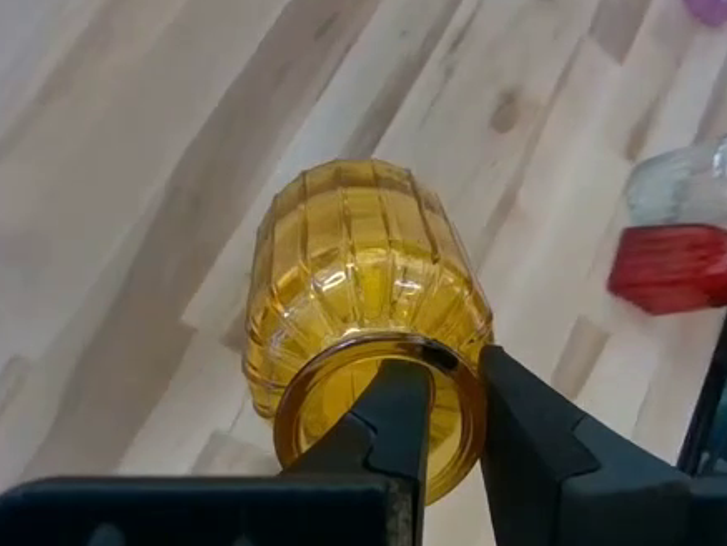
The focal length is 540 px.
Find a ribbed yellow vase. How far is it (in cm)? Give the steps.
Pixel: (365, 292)
Opposite edges: (246, 320), (492, 338)
Size in the image = √((492 - 246)² + (338 - 320)²) = 247 px
True size ≈ 5.0 cm
Distance from the camera = focal length · true size / size in the image = 540 · 5.0 / 247 = 10.9 cm
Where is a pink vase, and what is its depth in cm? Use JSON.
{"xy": [716, 7], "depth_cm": 44.4}
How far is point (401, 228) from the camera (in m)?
0.116
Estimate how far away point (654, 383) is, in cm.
40.4
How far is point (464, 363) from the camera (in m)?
0.098
